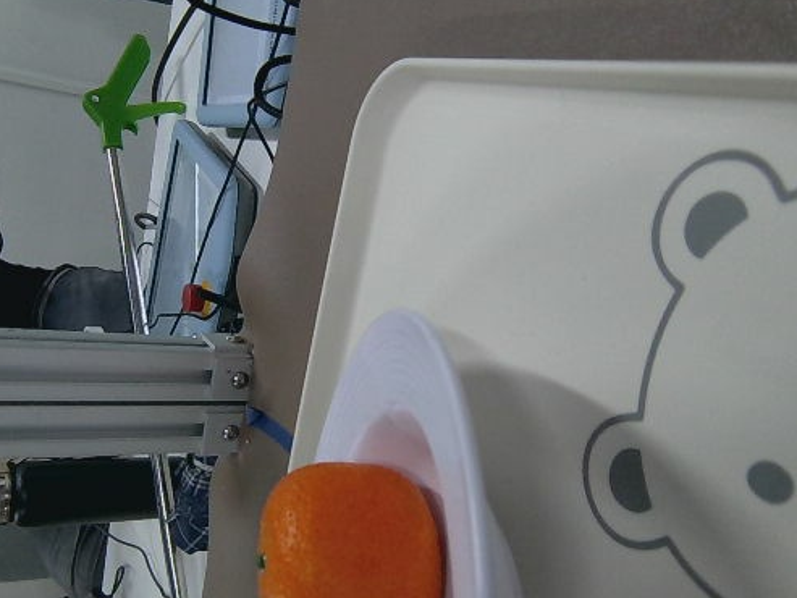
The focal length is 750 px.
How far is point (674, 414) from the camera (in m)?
0.188
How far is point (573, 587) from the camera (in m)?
0.214
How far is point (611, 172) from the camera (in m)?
0.209
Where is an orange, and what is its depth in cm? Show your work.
Location: (351, 558)
Edge pixels: (261, 570), (442, 570)
Apparent span = 442 − 261 = 181 px
Actual span ≈ 5.0 cm
Distance from the camera = focal length × actual span / apparent span = 750 × 5.0 / 181 = 20.7 cm
